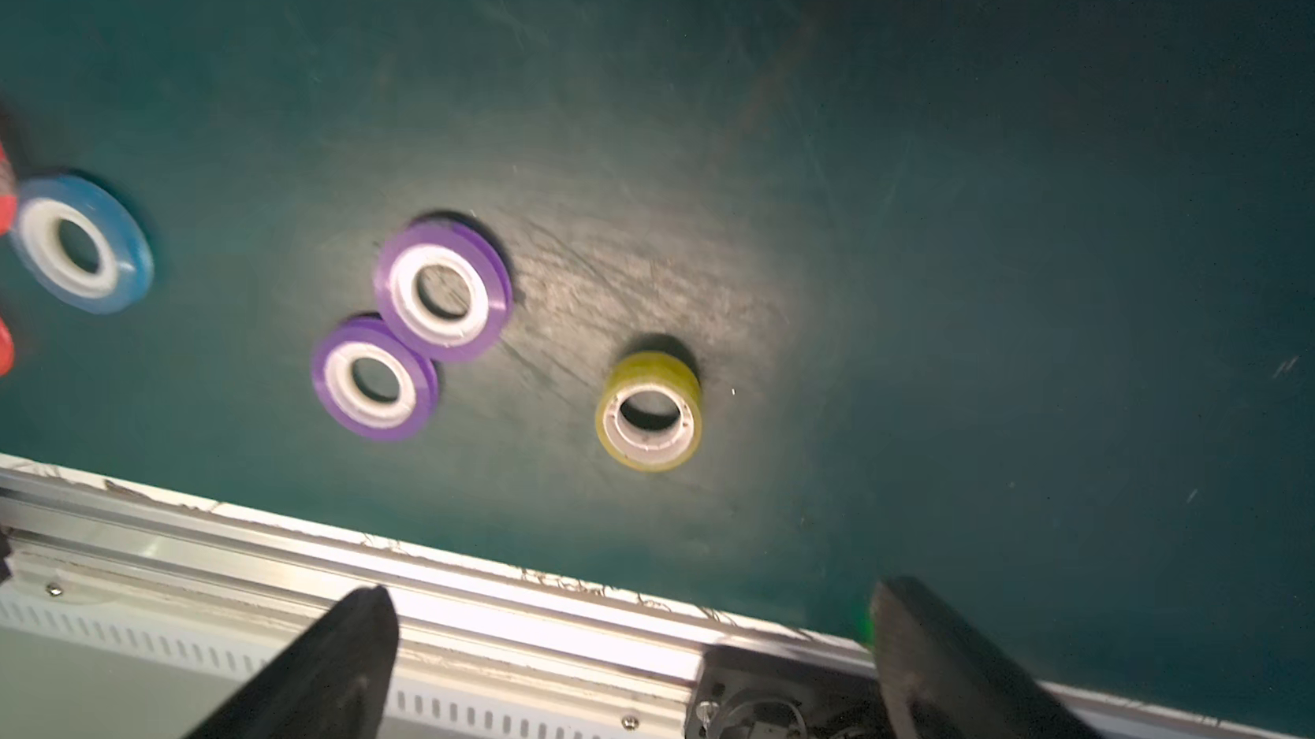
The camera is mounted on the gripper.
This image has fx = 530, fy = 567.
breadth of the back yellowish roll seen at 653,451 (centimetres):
4.1
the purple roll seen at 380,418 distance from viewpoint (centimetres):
23.9
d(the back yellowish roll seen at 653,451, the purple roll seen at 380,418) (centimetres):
12.3
